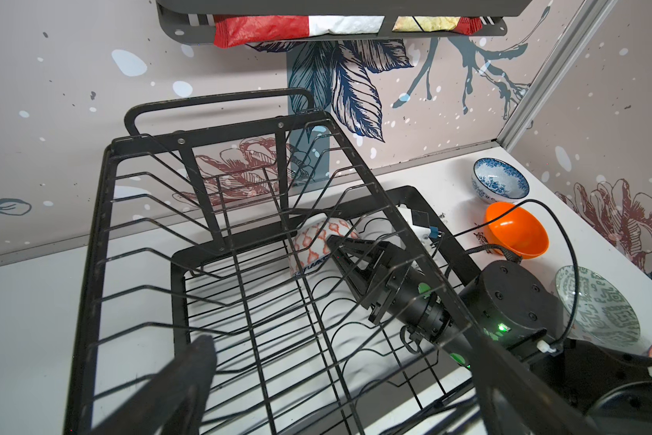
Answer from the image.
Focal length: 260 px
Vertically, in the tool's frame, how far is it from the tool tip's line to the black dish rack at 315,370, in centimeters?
down by 24.8 cm
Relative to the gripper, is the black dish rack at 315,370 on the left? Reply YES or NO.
YES
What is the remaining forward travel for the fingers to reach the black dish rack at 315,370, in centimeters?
approx. 14.2 cm
